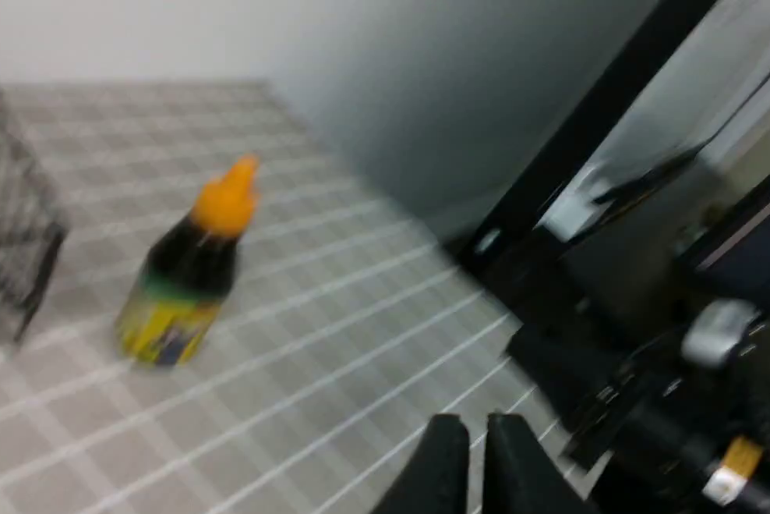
Q: Which side edge of the frame is the orange nozzle closest to: left or right?
Options: right | left
A: left
Q: Should the camera swing right or left to bring the orange nozzle toward the centre of the view?
Options: right | left
A: left
